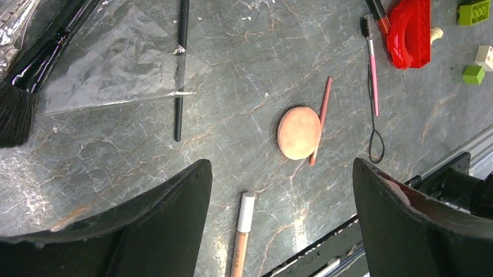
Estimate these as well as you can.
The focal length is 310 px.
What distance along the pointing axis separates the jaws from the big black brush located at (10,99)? I'd say 1.9 in.
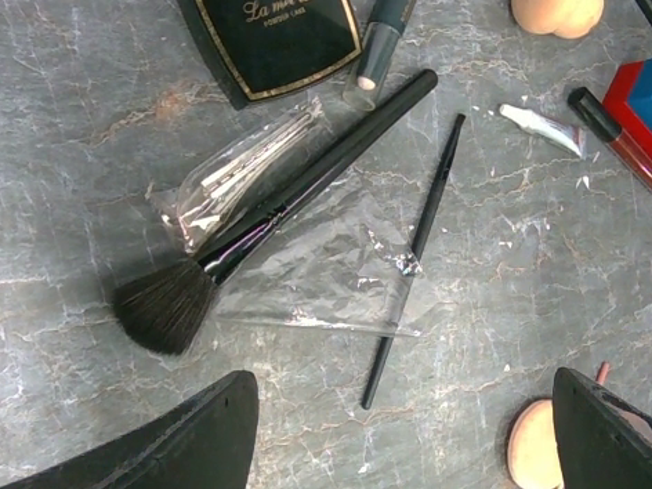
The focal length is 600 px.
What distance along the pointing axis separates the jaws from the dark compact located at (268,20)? I'd say 6.6 in.
